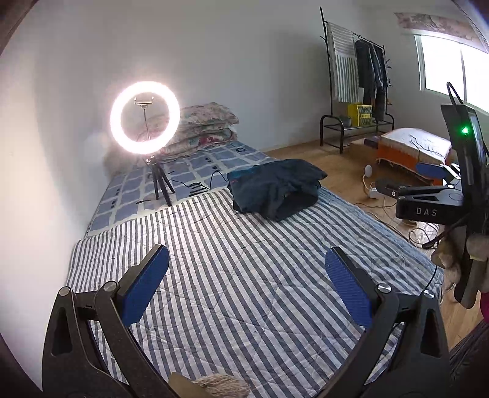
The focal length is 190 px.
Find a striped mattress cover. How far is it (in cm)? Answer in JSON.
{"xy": [214, 275], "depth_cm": 41.2}
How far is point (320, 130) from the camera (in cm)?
223.4
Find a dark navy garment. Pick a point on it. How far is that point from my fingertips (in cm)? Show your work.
Where the fingertips would meet: pixel (244, 244), depth: about 13.1 cm
Dark navy garment: pixel (277, 188), depth: about 60.2 cm
Forward = object depth - fingertip depth = 60.2 - 13.1 = 47.1 cm
Right of the fingertips: about 10.3 cm
Down from the fingertips: about -5.7 cm
Straight-line distance = sqrt(forward^2 + right^2 + down^2) = sqrt(47.1^2 + 10.3^2 + (-5.7)^2) = 48.5 cm
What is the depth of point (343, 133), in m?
1.915
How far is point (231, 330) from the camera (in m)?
0.285
